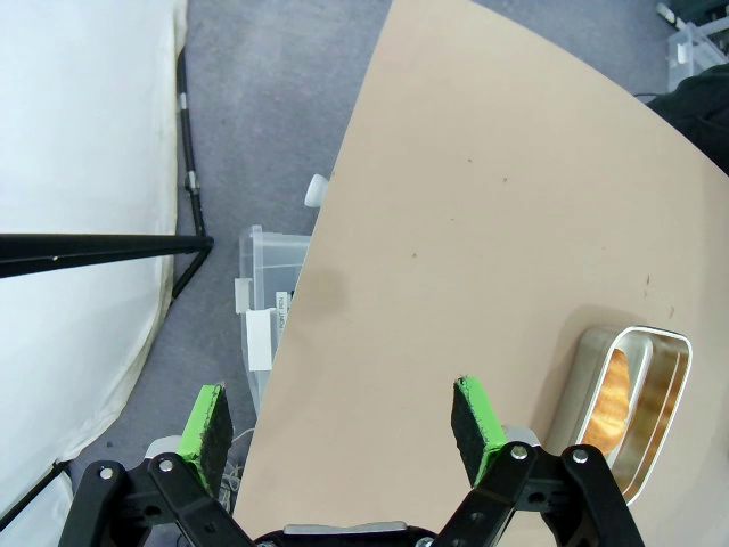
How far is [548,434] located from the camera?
0.341m

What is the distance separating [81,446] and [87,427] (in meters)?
0.094

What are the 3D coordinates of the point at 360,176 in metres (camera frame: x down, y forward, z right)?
(-0.074, 0.291, -0.003)

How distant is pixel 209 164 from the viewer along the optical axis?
109.2cm

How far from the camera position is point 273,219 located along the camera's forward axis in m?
1.137

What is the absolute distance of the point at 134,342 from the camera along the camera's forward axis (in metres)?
1.074

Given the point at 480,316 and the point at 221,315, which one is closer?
the point at 480,316

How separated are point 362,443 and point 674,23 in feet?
7.149

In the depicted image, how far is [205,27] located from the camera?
1.031m

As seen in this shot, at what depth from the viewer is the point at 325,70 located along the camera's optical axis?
1102 millimetres

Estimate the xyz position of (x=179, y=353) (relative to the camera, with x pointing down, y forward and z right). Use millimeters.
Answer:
(224, 1144, -556)

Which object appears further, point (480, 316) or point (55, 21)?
point (55, 21)

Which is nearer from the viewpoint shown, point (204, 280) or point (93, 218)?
point (93, 218)

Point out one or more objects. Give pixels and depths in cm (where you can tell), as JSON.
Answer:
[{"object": "plastic bin", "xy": [268, 295], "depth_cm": 73.7}, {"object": "container", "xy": [632, 392]}]

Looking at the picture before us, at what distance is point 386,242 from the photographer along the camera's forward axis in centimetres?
29.9

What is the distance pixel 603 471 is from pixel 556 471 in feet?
0.042

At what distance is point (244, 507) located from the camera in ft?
1.010

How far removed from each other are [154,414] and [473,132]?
1262 millimetres
